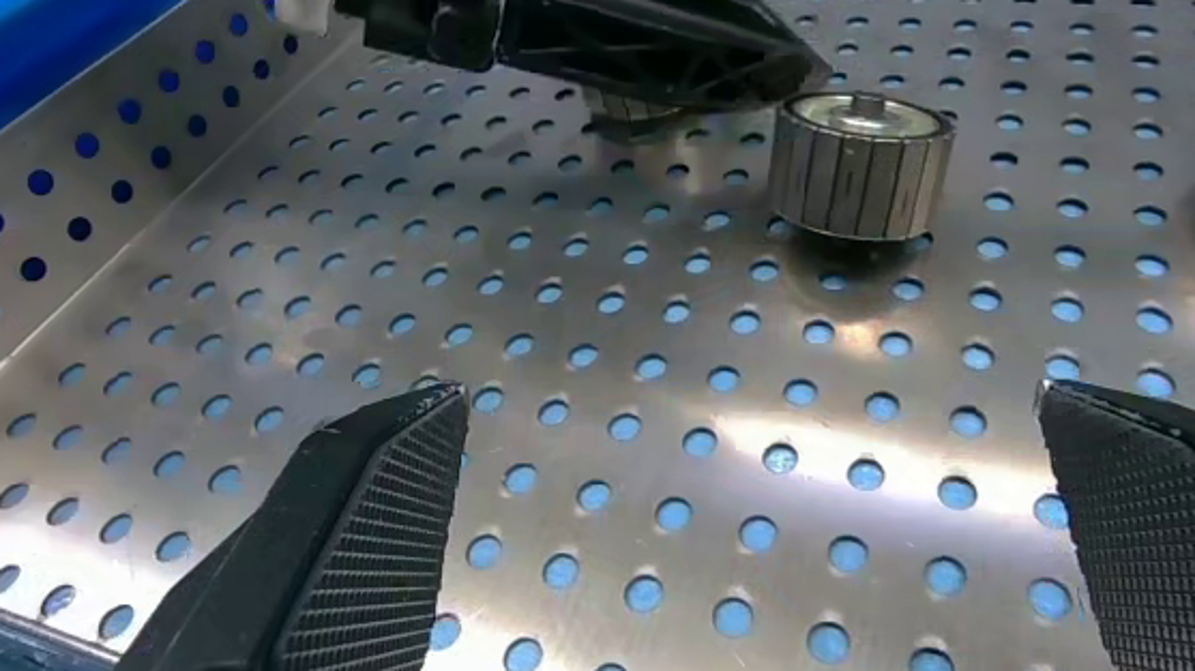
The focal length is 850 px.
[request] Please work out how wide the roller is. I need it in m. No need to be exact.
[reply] 0.04
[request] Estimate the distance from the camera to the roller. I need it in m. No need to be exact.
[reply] 0.18
